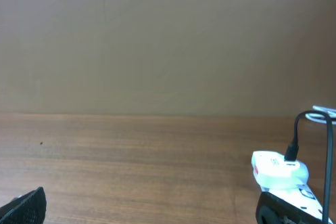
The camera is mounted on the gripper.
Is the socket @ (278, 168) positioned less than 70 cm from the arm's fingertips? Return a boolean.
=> true
